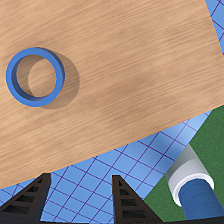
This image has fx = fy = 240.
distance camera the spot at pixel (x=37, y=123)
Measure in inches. roughly 16.5 in
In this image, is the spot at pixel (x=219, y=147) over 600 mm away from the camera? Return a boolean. true
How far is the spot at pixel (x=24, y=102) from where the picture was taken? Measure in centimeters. roughly 38.0 cm
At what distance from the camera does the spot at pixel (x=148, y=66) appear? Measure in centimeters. roughly 39.0 cm
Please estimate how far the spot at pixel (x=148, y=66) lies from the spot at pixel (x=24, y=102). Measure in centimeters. roughly 21.2 cm
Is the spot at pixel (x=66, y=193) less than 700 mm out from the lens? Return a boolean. true
